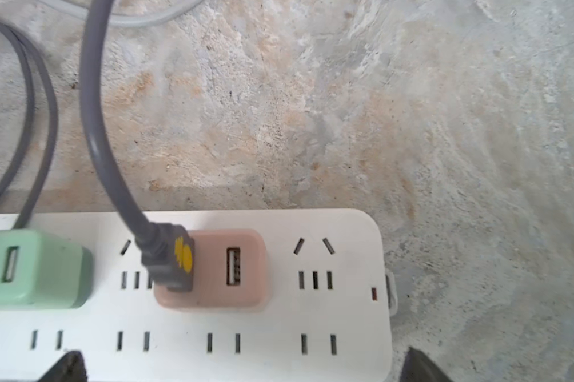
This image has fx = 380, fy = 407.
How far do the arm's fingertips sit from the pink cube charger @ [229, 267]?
48 millimeters
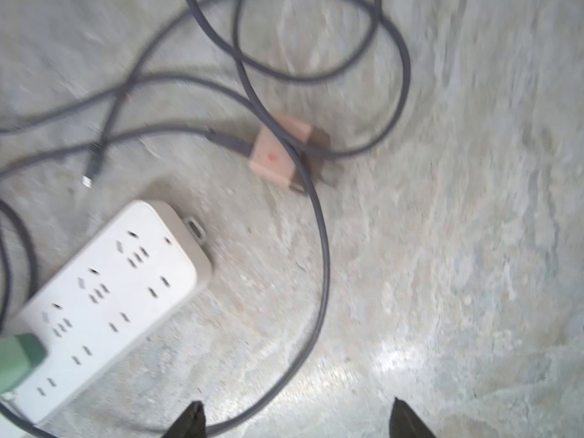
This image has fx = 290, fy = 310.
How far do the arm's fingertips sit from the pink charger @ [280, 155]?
148 millimeters
